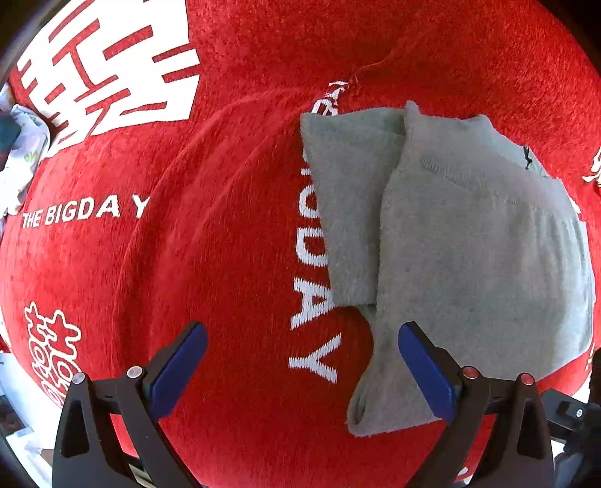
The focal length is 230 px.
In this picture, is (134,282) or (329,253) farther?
(134,282)

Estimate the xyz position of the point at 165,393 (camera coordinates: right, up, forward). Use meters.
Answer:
(-0.050, -0.050, 0.063)

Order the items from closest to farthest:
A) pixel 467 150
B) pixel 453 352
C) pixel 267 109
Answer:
1. pixel 453 352
2. pixel 467 150
3. pixel 267 109

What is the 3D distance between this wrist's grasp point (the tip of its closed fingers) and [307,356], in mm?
36

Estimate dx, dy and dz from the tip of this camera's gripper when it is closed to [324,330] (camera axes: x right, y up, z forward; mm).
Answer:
(16, -15, 17)

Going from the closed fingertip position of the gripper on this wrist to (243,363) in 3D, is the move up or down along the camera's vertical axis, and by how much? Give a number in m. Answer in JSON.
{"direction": "down", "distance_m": 0.041}

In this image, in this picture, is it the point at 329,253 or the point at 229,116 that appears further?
the point at 229,116

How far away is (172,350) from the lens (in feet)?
0.259

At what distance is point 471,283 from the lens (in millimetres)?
133

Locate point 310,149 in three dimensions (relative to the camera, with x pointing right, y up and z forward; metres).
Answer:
(0.007, 0.079, 0.160)

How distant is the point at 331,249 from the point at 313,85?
0.194m

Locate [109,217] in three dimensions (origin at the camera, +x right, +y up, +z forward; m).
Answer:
(-0.196, 0.039, 0.175)

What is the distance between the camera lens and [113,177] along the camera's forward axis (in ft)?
0.603

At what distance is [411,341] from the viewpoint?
91mm

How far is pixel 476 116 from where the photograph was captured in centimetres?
17.8

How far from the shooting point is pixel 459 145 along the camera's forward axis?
0.537 feet

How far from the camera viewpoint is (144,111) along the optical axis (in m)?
0.206

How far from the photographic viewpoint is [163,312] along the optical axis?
16.5cm

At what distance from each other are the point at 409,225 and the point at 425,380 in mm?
101

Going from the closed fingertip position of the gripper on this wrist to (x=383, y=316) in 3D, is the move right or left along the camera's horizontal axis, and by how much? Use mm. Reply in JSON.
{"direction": "right", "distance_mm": 50}

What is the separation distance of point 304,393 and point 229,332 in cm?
6.8

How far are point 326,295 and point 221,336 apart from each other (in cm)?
8.0

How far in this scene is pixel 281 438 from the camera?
13.6cm

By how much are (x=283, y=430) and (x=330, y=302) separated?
0.105m

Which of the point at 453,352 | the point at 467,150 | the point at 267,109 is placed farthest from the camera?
the point at 267,109

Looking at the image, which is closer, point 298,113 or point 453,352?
point 453,352

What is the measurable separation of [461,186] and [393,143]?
0.067 metres
